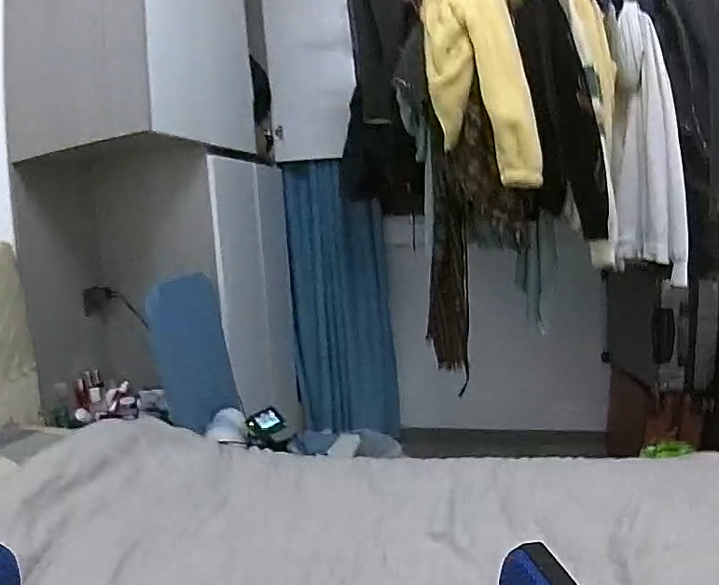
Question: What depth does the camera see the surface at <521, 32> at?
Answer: 1361 mm

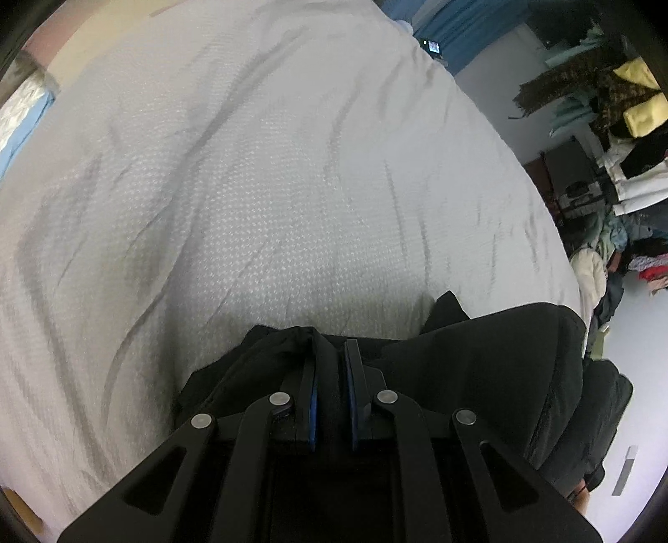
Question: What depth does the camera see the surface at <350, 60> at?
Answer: 316 mm

